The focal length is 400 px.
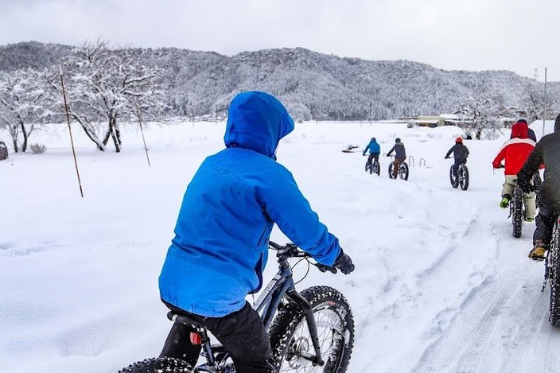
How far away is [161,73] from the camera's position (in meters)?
31.8

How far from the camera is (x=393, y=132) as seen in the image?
167 ft

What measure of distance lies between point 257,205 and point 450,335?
8.74ft

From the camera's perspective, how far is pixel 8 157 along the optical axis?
23524 mm

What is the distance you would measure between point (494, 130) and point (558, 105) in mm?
8775

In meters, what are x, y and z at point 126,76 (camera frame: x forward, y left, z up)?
(29.01, 11.33, 8.10)

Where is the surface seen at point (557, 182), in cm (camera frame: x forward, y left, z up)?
(393, -265, 4)

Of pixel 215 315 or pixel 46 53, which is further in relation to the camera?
pixel 46 53

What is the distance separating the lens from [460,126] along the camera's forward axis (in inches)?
2705

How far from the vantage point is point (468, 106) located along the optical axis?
6580 cm

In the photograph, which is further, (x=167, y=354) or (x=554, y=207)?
(x=554, y=207)

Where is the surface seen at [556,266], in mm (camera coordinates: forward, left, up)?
(3600, -2423, -700)

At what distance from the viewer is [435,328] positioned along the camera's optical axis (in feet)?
11.8

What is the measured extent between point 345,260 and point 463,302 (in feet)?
8.84

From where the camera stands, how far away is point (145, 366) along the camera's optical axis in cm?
160

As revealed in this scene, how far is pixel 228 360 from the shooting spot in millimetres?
2160

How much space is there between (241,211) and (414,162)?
23092 millimetres

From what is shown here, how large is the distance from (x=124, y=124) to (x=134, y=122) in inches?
63.2

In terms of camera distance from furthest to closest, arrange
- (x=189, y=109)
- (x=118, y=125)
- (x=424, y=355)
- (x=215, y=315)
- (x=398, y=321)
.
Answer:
1. (x=189, y=109)
2. (x=118, y=125)
3. (x=398, y=321)
4. (x=424, y=355)
5. (x=215, y=315)

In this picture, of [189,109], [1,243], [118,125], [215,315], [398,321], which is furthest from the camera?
[189,109]

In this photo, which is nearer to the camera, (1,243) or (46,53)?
(1,243)

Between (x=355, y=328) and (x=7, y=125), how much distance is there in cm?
3151

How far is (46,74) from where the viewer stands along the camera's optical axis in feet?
88.6
